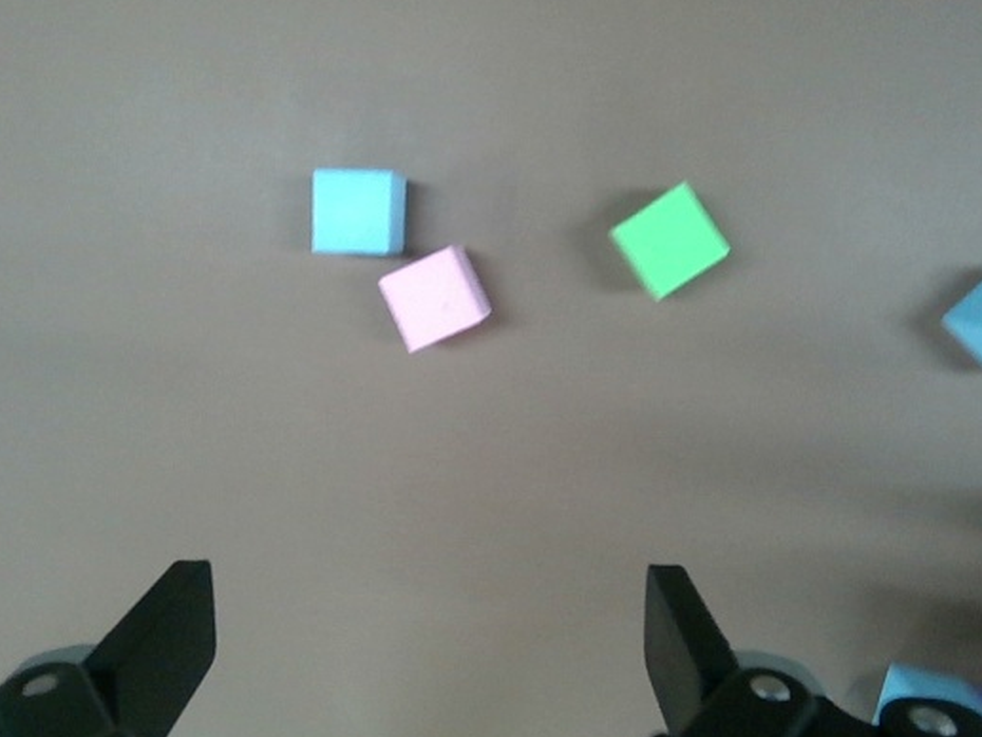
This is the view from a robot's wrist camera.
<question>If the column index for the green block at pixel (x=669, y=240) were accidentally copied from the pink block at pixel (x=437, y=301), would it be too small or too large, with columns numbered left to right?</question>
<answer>too small</answer>
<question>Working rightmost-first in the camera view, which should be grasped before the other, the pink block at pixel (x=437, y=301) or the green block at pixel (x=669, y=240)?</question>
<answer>the green block</answer>
